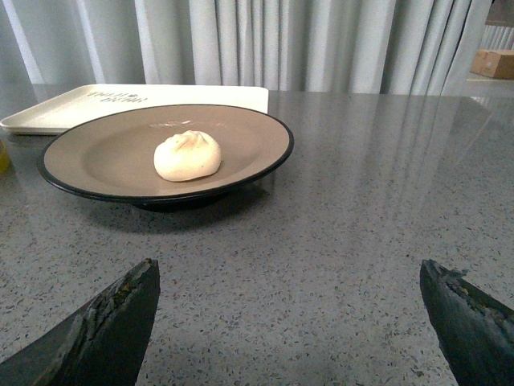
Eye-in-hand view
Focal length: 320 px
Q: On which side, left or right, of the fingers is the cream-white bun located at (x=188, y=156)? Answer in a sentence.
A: To reach the cream-white bun located at (x=188, y=156), the hand has to go left.
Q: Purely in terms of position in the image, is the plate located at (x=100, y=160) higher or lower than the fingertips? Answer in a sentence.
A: The plate located at (x=100, y=160) is higher in the image.
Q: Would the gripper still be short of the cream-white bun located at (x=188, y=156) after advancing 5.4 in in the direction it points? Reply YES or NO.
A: YES.
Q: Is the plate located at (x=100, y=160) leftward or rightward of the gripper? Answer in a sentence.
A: The side of the gripper that the plate located at (x=100, y=160) is on is the left.
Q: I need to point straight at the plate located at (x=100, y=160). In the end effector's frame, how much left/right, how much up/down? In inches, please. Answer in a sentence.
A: The alignment correction needed for the plate located at (x=100, y=160) in gripper coordinates is 6.4 in to the left and 2.2 in down.
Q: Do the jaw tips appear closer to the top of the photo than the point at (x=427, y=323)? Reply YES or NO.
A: YES.
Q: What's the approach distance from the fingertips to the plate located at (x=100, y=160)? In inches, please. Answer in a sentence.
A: The remaining forward travel before the fingers are even with the plate located at (x=100, y=160) is 8.4 in.
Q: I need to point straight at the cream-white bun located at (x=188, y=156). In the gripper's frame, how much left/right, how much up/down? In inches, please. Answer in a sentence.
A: The in-plane displacement from the gripper axis to the cream-white bun located at (x=188, y=156) amounts to 2.6 in to the left and 1.4 in down.
